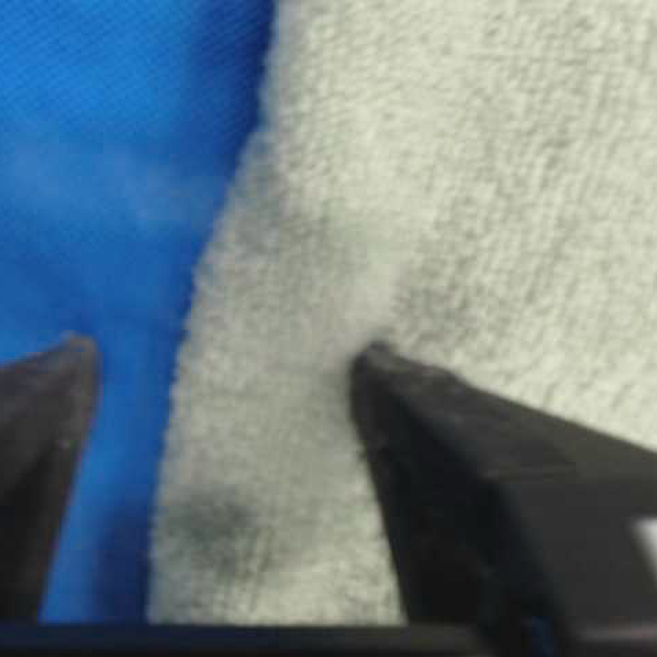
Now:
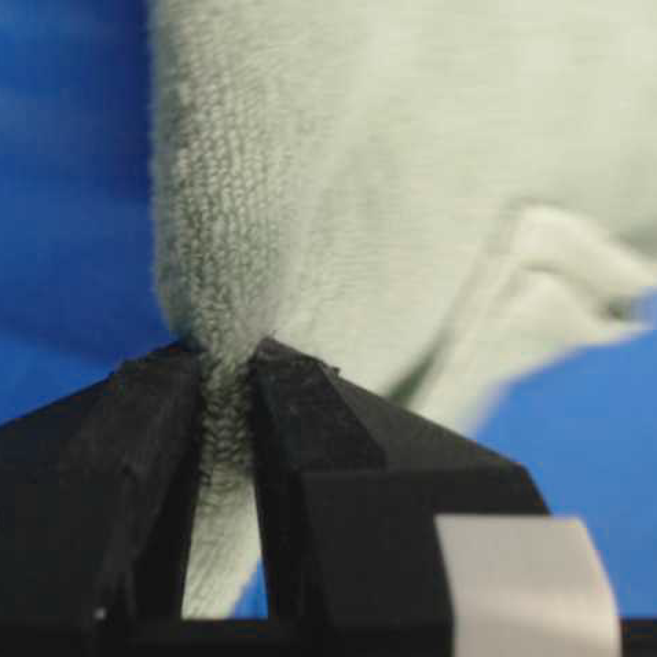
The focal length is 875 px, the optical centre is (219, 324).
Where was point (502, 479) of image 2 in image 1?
on the gripper
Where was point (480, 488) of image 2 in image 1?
on the gripper
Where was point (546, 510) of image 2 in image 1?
on the gripper
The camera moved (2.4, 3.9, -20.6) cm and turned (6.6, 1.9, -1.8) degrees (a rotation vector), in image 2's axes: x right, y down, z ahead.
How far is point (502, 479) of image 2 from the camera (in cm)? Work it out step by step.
Same point in image 1: it moves with the camera, so can't triangulate
Estimated depth ≈ 10.1 cm
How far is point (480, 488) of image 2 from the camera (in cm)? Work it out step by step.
Same point in image 1: it moves with the camera, so can't triangulate
Estimated depth ≈ 10.0 cm
